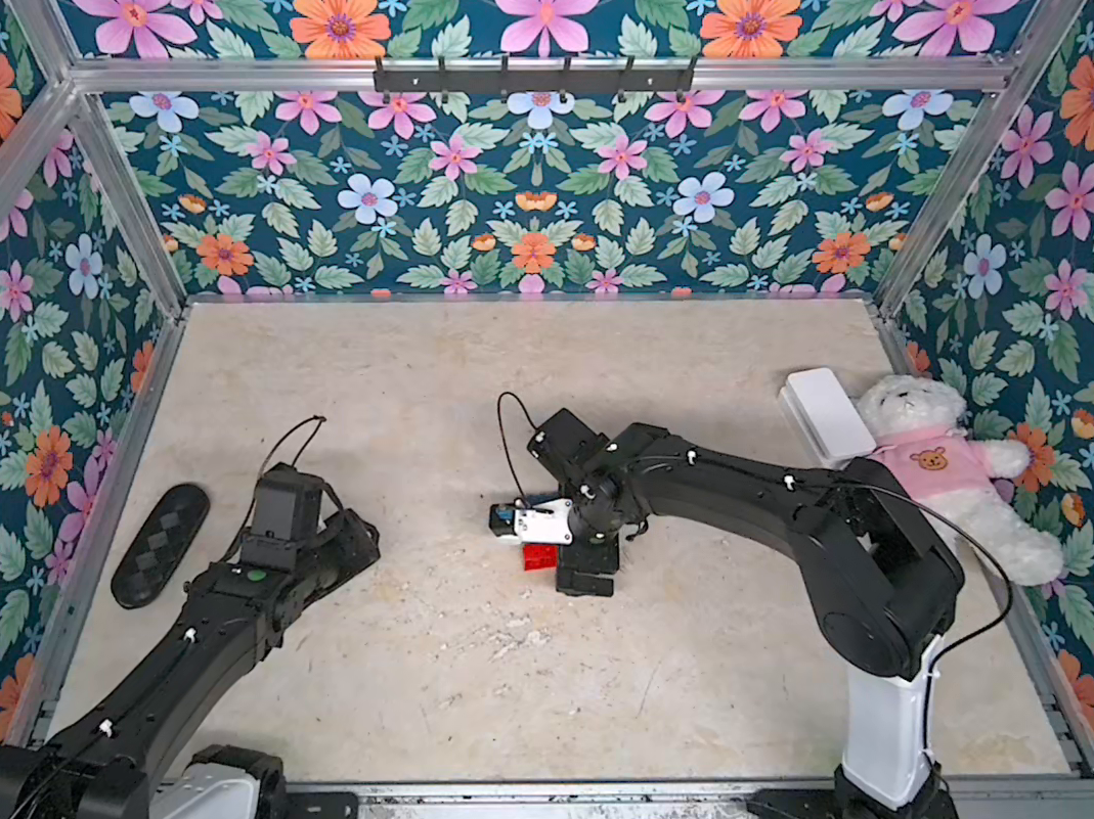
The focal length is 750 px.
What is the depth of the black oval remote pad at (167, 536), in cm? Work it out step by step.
Actual size: about 14.3 cm
Edge pixels: (135, 588), (199, 485)
Size in the image = sqrt((199 - 135)^2 + (588 - 485)^2) = 121 px
Depth = focal length * actual size / size in the image = 750 * 14.3 / 121 = 88.6 cm
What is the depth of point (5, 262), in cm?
86.8
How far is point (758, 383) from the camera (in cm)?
111.9
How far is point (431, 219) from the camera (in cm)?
114.8
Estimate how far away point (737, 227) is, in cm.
116.2
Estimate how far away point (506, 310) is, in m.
1.213
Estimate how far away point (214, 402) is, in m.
1.104
